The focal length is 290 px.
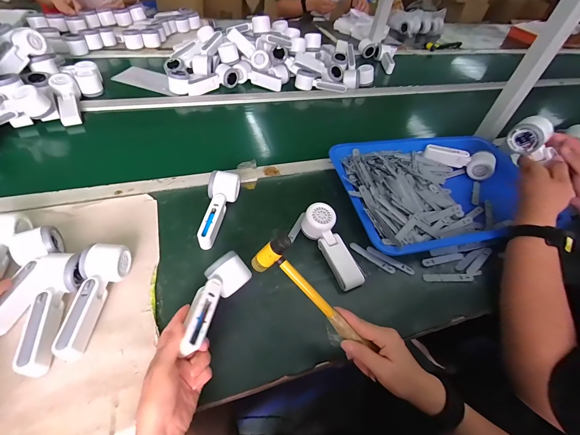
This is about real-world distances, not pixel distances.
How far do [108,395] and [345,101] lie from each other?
3.263ft

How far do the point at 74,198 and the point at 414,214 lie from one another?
0.671 m

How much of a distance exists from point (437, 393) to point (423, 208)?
1.248ft

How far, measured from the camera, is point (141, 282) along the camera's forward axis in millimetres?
474

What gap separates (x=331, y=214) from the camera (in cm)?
55.0

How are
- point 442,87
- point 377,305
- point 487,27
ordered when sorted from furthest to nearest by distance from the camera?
point 487,27 → point 442,87 → point 377,305

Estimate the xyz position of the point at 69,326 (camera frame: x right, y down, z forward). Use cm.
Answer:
(-29.3, 14.5, 38.8)

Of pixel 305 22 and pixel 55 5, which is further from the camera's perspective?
pixel 305 22

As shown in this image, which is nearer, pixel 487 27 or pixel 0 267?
pixel 0 267

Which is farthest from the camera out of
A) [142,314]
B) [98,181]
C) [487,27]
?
[487,27]

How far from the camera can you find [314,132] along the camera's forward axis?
1.899m

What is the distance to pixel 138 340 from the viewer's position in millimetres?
420

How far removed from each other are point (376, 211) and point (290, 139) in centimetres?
152.3

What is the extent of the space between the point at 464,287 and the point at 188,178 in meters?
0.596

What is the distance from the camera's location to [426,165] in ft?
2.423

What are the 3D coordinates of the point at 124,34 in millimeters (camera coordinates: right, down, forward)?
(-574, -636, 1016)

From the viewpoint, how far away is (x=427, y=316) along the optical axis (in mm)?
497

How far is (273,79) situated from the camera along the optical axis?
94.2 cm

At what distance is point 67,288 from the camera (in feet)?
1.399

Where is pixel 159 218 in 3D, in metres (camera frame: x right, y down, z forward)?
(-0.255, 0.002, 0.569)

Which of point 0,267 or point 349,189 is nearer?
point 0,267

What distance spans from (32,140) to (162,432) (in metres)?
0.775

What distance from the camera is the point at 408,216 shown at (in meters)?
0.583
